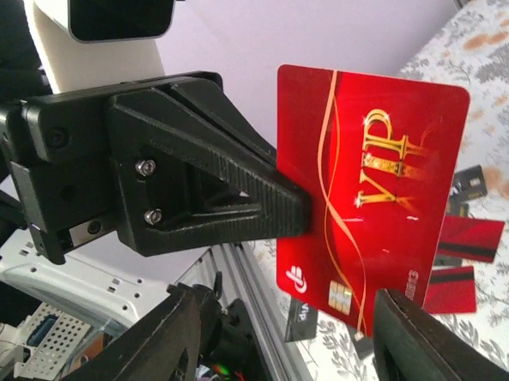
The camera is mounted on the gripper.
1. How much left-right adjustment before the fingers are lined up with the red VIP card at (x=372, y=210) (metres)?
0.023 metres to the right.
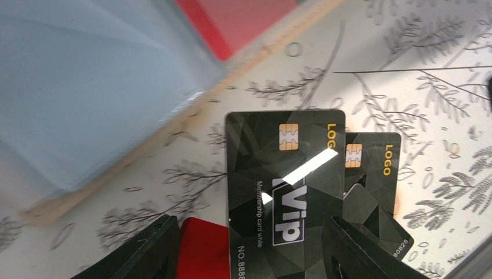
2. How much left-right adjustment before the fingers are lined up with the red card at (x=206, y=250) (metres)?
0.018 metres to the left.
